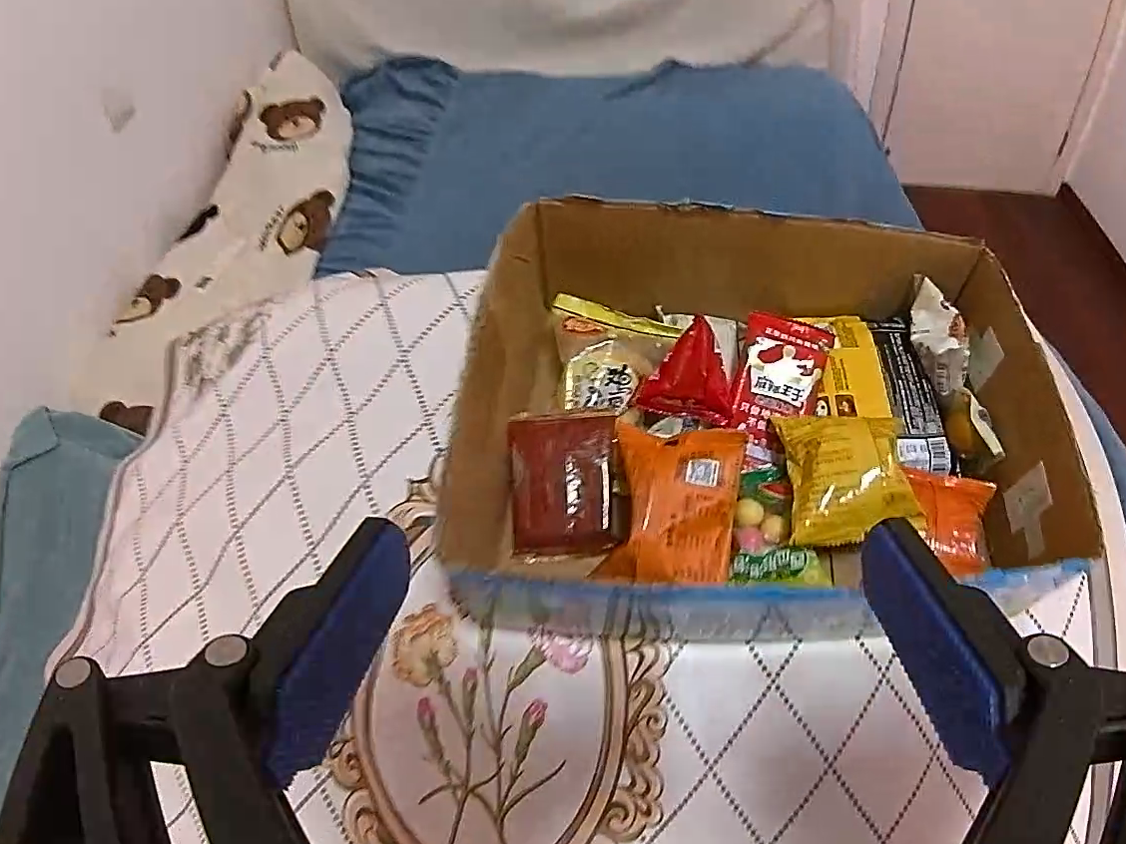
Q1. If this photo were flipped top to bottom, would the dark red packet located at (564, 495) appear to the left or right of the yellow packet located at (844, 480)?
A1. left

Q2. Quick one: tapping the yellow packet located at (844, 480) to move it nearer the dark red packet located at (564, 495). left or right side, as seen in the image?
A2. right

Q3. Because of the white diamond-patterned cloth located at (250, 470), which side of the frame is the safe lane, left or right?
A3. right

